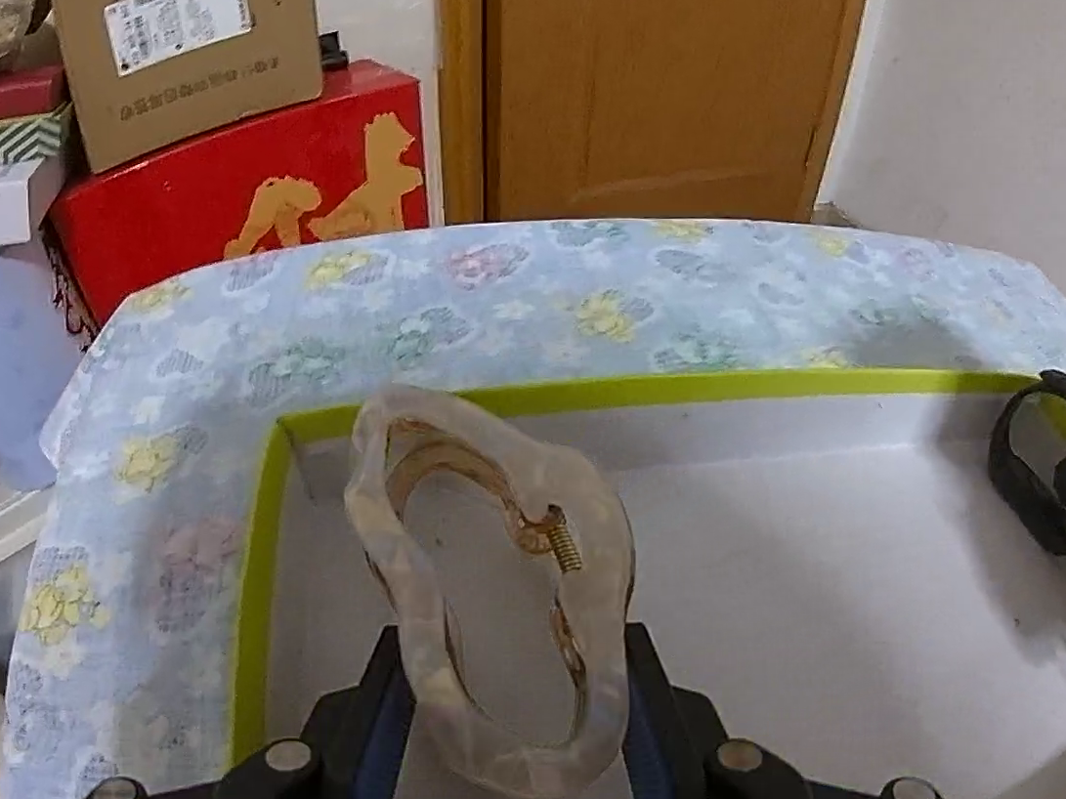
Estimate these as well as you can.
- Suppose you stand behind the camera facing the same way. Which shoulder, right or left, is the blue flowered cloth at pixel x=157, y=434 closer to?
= left
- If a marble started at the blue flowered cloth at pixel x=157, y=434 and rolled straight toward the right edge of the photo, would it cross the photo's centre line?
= yes
